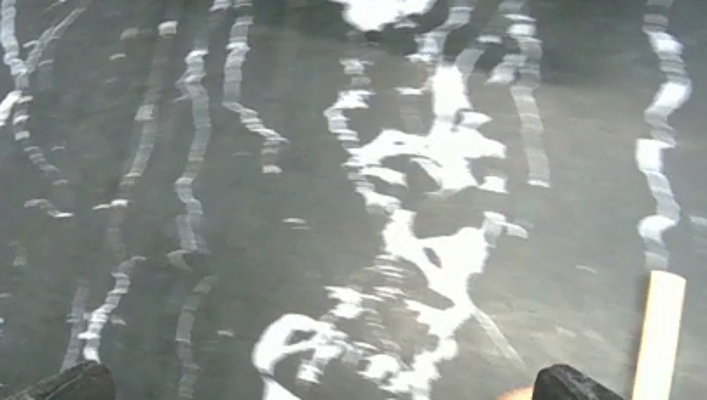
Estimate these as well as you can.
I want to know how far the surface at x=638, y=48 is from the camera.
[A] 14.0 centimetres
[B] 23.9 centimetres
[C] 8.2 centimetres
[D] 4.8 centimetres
B
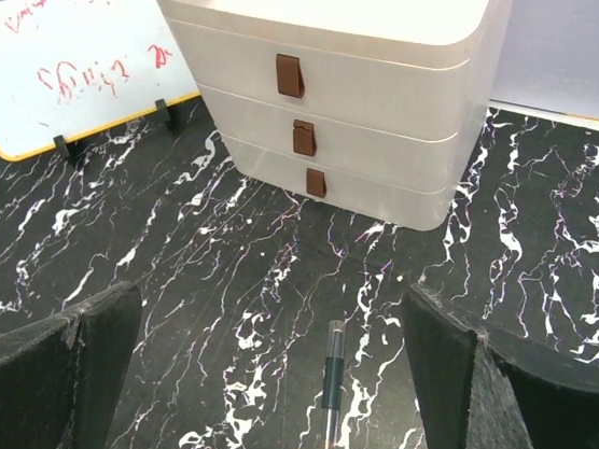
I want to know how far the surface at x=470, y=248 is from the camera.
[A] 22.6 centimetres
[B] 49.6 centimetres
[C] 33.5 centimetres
B
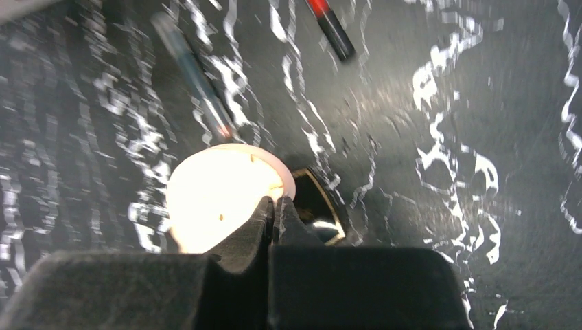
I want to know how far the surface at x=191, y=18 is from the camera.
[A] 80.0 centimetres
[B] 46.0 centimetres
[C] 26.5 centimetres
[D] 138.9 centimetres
C
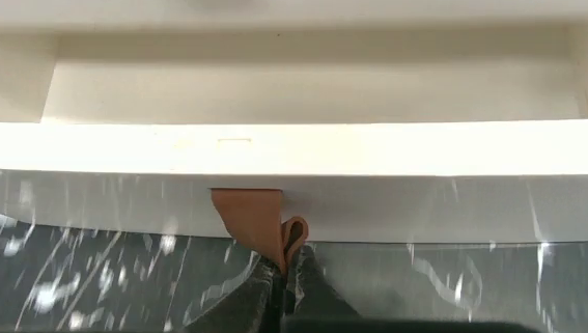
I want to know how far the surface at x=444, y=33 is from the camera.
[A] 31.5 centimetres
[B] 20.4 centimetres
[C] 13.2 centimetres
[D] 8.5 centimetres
B
